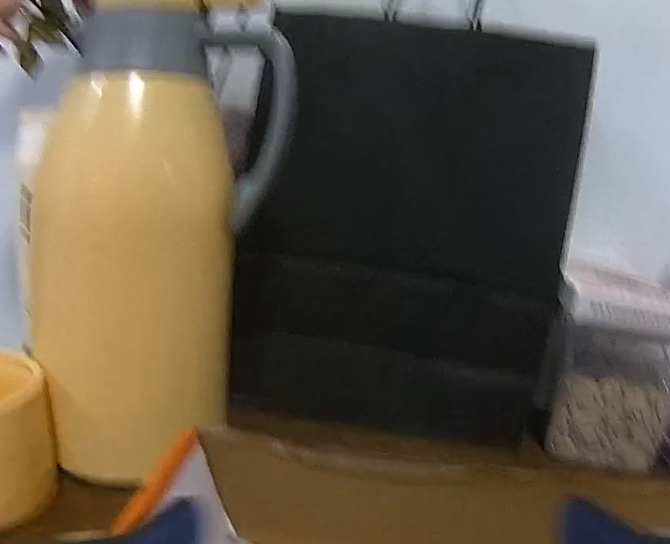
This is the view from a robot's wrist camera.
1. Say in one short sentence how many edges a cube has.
A cube has 12 edges.
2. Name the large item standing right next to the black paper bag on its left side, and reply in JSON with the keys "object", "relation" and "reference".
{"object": "yellow jug with a grey handle", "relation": "next to", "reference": "black paper bag"}
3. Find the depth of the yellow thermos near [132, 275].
0.323 m.
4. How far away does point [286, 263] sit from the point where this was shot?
0.459 m.
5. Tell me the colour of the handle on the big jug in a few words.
Grey
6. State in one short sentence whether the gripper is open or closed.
The gripper is open, with its two dark blue tips far apart.
